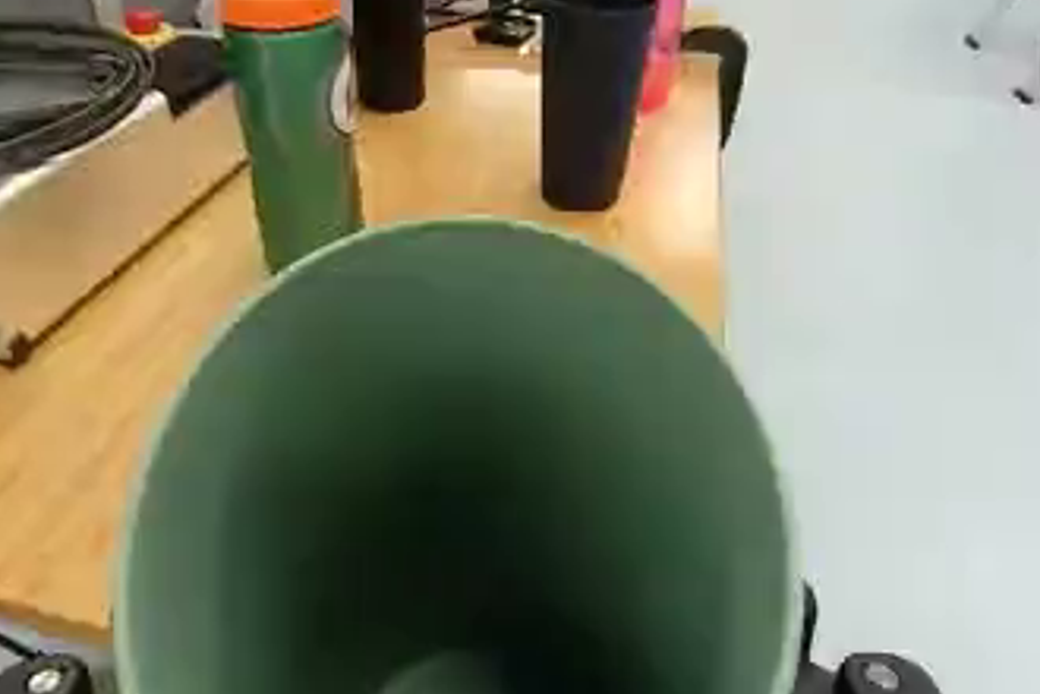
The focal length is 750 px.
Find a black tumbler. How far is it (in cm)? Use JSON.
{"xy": [600, 105], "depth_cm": 56.8}
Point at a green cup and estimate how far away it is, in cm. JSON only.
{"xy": [458, 582], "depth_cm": 18.0}
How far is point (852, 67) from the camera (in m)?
2.936
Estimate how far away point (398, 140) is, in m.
0.746
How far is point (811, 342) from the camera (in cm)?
161.7
